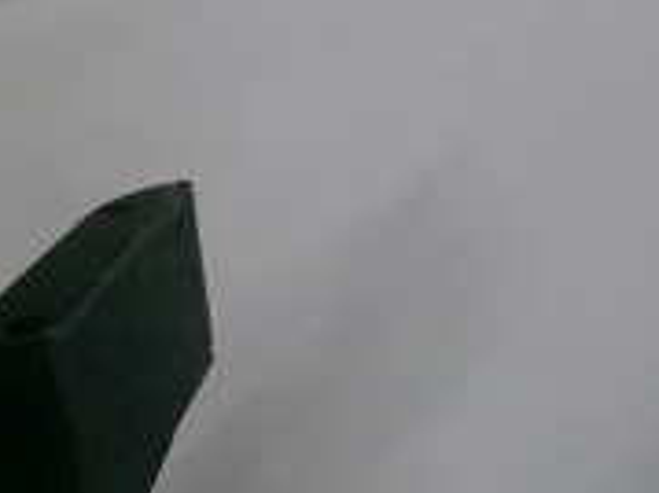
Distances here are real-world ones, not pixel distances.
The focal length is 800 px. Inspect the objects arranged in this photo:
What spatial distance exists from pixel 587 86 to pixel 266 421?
0.12m

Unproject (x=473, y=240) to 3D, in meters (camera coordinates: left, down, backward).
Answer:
(-0.032, -0.001, -0.173)

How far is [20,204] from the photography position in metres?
0.16

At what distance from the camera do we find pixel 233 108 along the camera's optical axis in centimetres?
17.8

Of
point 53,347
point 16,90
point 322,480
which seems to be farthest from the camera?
point 16,90

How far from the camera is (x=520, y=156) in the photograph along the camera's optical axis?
18.5 cm

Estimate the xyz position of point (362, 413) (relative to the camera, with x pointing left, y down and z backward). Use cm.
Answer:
(-0.7, 3.2, -15.2)

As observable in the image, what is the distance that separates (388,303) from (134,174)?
5.7 cm

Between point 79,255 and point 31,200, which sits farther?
point 31,200

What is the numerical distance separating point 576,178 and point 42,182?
11.6cm

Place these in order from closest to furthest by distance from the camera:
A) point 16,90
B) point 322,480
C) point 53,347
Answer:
1. point 53,347
2. point 322,480
3. point 16,90

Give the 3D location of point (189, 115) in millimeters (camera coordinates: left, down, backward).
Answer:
(29, -28, -175)

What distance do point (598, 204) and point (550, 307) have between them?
0.03 meters

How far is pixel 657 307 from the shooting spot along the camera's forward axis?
173mm

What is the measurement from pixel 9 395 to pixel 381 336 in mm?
93

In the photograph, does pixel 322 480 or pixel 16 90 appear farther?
pixel 16 90

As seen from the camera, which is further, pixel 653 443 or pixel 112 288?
pixel 653 443

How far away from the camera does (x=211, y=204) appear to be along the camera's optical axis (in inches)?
6.57

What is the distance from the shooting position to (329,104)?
182 millimetres

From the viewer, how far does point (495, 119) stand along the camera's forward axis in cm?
18.8

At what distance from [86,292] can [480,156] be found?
0.397ft

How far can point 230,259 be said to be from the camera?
0.16 meters

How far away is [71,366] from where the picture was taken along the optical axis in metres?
0.07
